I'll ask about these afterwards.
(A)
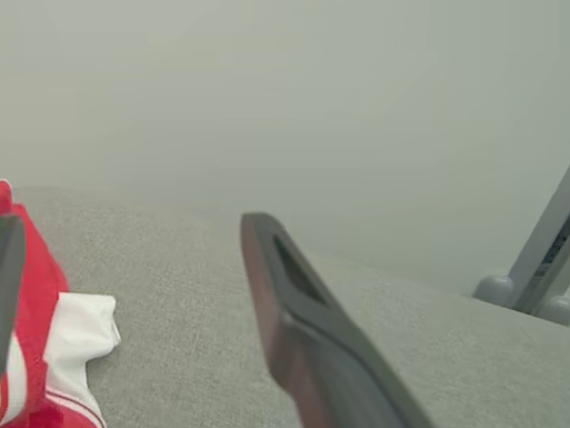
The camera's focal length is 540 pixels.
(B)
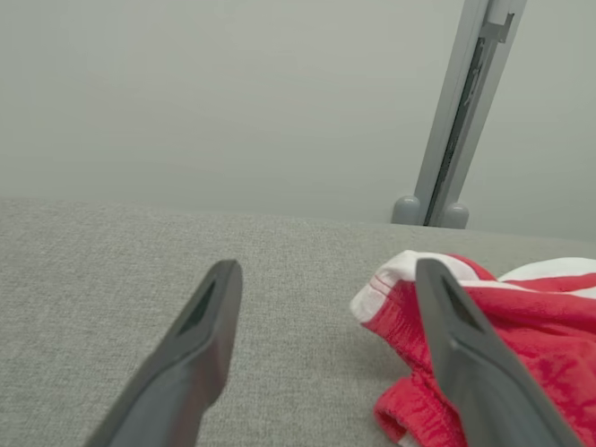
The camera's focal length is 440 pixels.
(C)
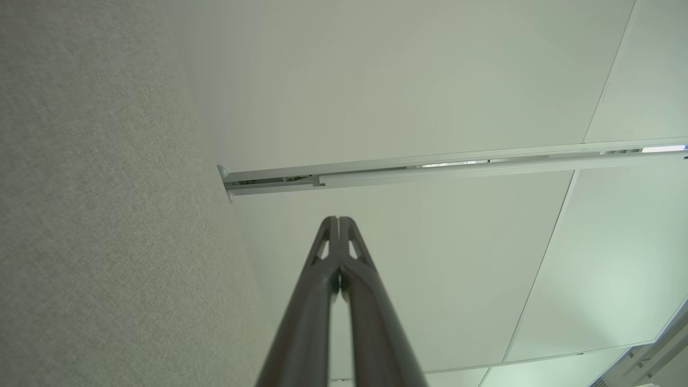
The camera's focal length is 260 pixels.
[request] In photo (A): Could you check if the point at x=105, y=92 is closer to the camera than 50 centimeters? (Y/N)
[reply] N.
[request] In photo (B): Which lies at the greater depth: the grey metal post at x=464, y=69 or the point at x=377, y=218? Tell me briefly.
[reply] The point at x=377, y=218, it's more distant.
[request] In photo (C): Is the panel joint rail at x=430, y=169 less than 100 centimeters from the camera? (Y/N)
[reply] Y.
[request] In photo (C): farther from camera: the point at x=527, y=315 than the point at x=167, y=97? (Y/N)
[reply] Y.
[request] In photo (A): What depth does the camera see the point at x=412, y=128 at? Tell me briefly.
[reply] The point at x=412, y=128 sits about 74.1 centimeters away.
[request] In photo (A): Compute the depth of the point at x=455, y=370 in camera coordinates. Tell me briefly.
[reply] 37.6 centimeters.
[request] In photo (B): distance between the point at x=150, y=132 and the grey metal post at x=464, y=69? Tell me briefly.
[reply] Looks like 43.2 centimeters.
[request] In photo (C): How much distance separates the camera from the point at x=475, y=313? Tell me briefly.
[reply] 110.1 centimeters from the camera.
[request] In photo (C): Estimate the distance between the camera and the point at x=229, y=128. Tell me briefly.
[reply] Roughly 66.3 centimeters from the viewpoint.
